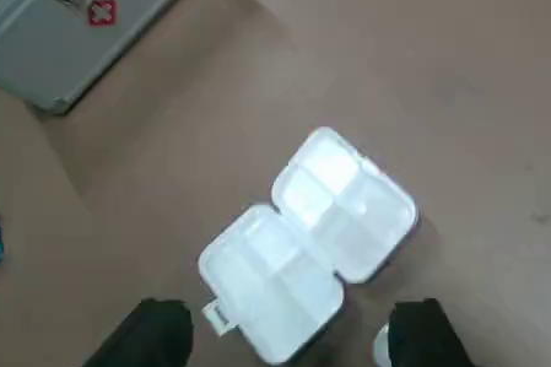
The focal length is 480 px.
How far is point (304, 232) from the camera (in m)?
0.363
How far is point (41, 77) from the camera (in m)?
0.478
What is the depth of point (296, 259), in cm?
36.1
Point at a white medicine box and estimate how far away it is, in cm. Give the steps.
Pixel: (340, 216)
Edge pixels: (222, 333), (377, 167)
Apparent span = sqrt((377 - 222)^2 + (333 - 167)^2) = 227 px
Real span ≈ 16.2 cm
Depth = focal length * real span / apparent span = 480 * 16.2 / 227 = 34.3 cm
